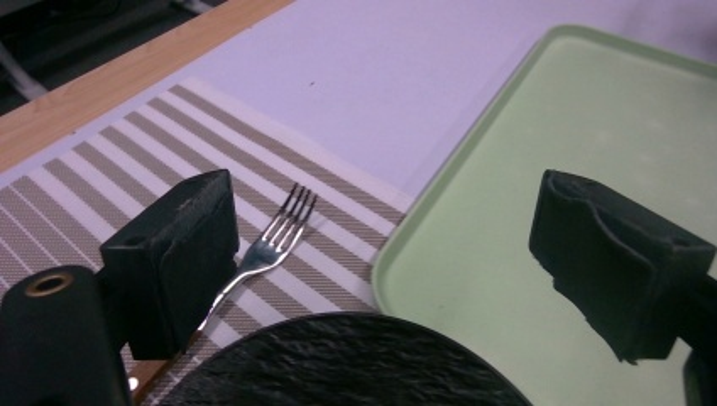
Ranking point (558, 251) and the wooden-handled steel fork seen at (268, 246) by depth, the farther comes out as the wooden-handled steel fork seen at (268, 246).
Ranking point (658, 371) and point (528, 131) by depth, the farther comes out as point (528, 131).
Ranking point (112, 271) and point (503, 146) by depth, the farther comes out as point (503, 146).
